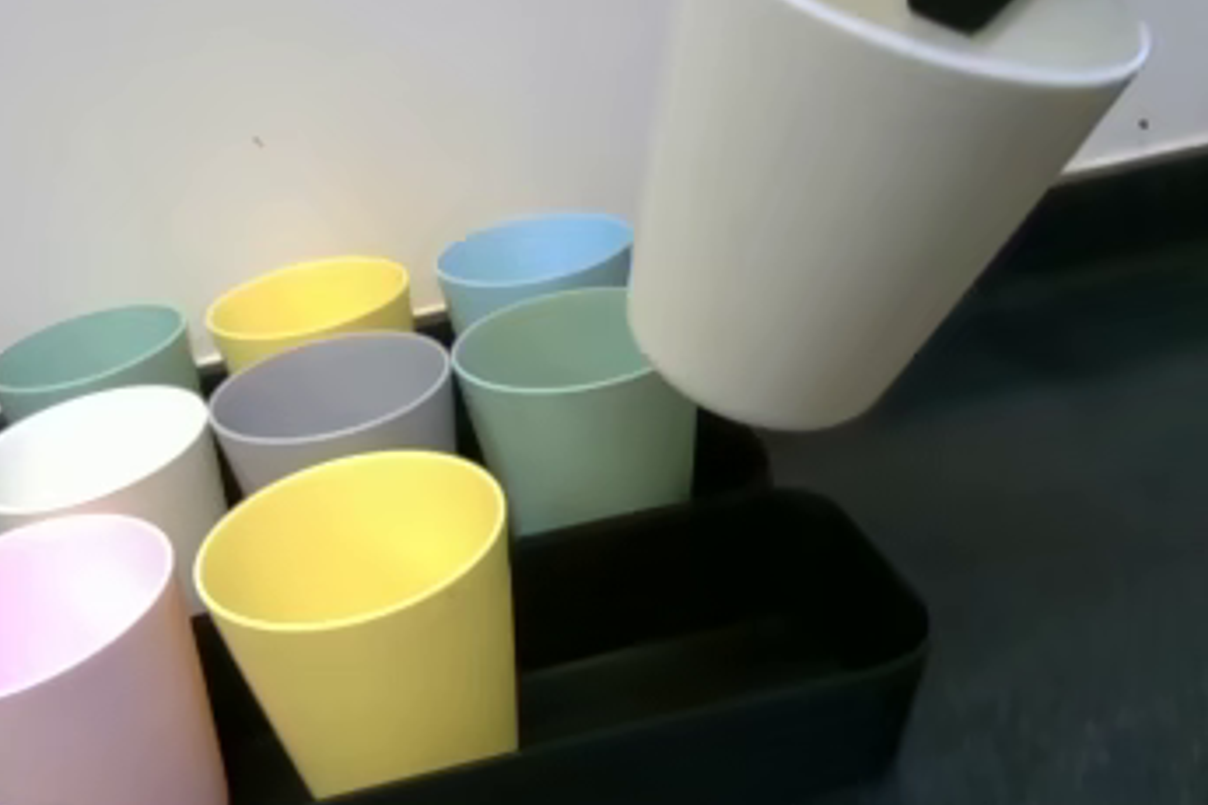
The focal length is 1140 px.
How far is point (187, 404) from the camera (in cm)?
35.9
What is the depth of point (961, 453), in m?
0.418
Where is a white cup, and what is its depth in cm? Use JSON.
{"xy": [873, 148], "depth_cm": 18.7}
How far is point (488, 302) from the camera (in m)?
0.400
